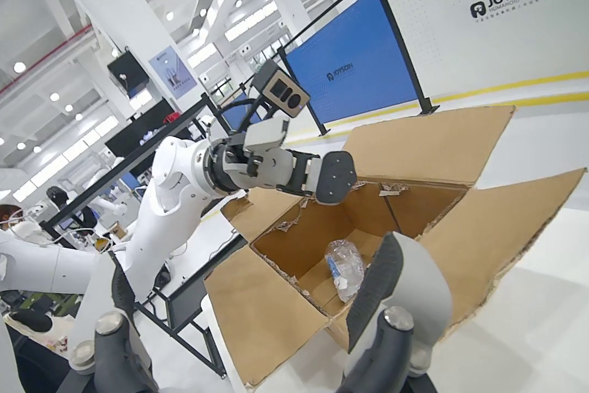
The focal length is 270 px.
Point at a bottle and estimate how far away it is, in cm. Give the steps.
Pixel: (345, 269)
Opposite edges: (332, 275), (364, 264)
Apparent size = √((364 − 332)² + (275 − 264)²) = 34 px
Real size ≈ 6.7 cm
Depth = focal length × real size / apparent size = 270 × 6.7 / 34 = 53.2 cm
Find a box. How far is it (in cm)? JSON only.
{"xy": [293, 313], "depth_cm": 32.6}
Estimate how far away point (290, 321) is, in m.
0.32
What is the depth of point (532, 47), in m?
1.40
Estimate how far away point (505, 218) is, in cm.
22.5
